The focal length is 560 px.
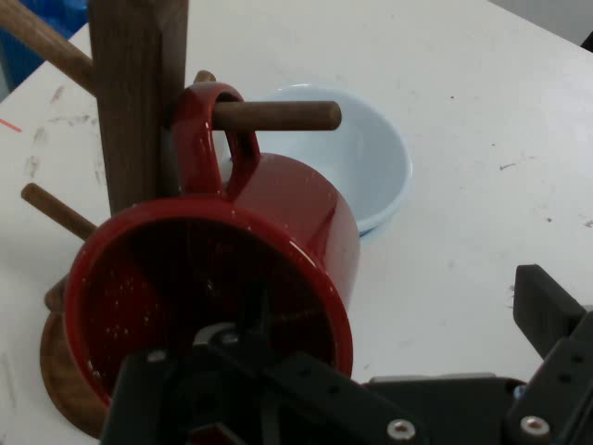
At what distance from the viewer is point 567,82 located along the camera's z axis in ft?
2.321

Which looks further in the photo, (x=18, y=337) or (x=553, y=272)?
(x=553, y=272)

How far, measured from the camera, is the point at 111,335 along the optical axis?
0.209m

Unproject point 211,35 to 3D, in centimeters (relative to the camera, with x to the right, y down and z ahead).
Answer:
(-9.1, -19.9, 60.1)

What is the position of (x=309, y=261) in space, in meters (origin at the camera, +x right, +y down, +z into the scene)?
(0.004, 0.012, 0.167)

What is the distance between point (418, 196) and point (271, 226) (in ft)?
1.348

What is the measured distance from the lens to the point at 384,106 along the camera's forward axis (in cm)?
60.9

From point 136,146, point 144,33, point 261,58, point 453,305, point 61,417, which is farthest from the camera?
point 261,58

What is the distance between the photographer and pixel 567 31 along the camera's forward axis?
119.3 cm

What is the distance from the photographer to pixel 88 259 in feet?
0.578

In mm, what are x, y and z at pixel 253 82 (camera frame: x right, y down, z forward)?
(-45, -144, 581)

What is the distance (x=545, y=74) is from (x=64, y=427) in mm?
652

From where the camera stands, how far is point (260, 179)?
7.84 inches

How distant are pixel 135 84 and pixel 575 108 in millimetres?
645

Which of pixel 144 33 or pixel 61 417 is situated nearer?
pixel 144 33

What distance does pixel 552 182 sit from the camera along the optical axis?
2.000ft

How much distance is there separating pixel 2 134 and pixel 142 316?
335 millimetres

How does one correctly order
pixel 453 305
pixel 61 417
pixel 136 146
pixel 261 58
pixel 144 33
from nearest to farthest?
pixel 144 33, pixel 136 146, pixel 61 417, pixel 453 305, pixel 261 58

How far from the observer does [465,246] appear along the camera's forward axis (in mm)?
537

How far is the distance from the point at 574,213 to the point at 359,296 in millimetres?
271

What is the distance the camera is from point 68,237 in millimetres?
445

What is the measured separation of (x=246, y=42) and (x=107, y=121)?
446mm

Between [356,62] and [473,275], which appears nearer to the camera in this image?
[473,275]
